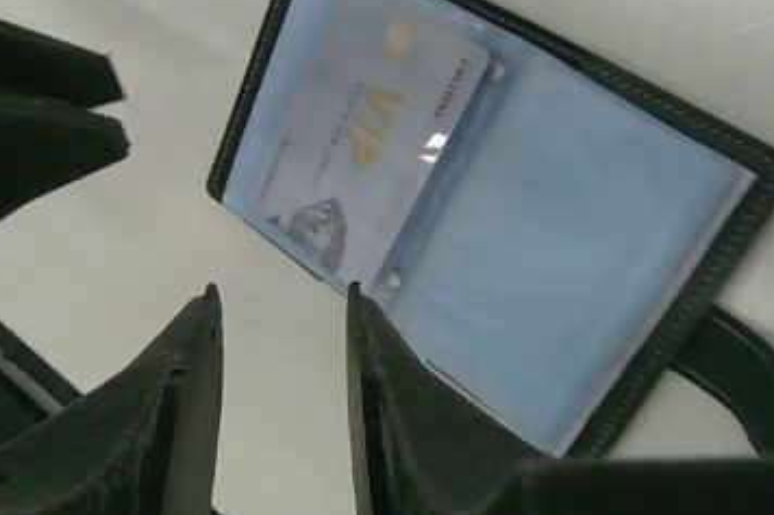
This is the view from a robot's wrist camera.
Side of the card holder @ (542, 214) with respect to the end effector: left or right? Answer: From what I can see, right.
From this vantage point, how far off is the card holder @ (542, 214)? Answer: It's about 9.0 inches away.
